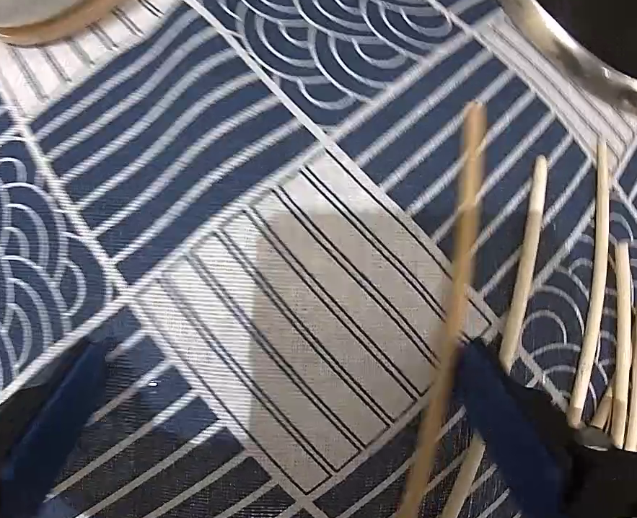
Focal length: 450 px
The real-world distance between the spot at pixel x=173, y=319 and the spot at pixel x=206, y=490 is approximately 0.049 m.
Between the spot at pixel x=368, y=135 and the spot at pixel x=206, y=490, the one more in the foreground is the spot at pixel x=206, y=490.
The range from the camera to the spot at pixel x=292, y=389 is 0.114 m.
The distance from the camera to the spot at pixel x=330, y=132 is 0.129 m.
